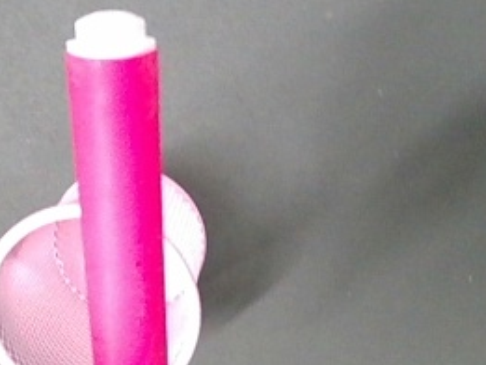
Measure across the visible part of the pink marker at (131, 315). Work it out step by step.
Actual span: about 1.4 cm
Edges: (91, 317), (165, 315)
Span in pixels = sqrt((165 - 91)^2 + (317 - 315)^2) = 74 px
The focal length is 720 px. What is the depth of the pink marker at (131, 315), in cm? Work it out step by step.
Distance = focal length * actual span / span in pixels = 720 * 1.4 / 74 = 13.6 cm
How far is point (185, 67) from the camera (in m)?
0.357
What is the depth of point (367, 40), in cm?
34.5
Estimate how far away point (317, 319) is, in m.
0.382
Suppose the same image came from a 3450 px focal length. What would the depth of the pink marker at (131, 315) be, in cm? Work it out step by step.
Distance = focal length * actual span / span in pixels = 3450 * 1.4 / 74 = 65.3 cm
